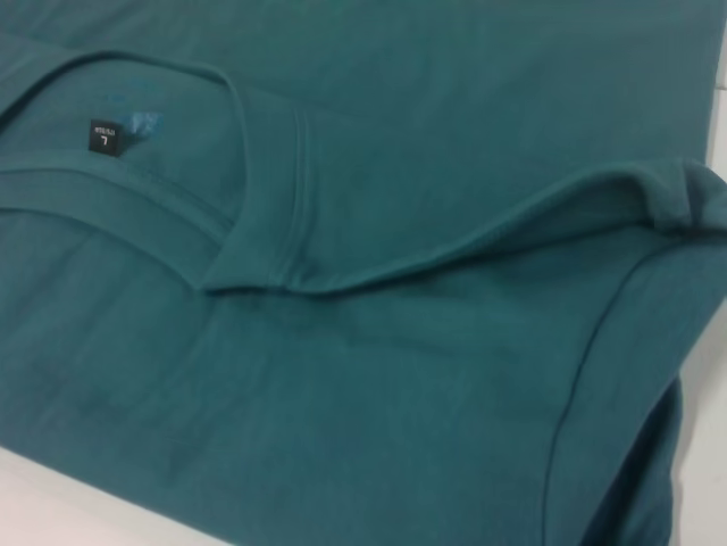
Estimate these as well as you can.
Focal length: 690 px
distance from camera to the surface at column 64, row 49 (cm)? Around 36.3 centimetres.
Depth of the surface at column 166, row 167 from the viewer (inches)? Around 12.2 inches.
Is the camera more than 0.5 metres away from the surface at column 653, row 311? No.
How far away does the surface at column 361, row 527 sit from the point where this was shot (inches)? Around 8.5 inches.
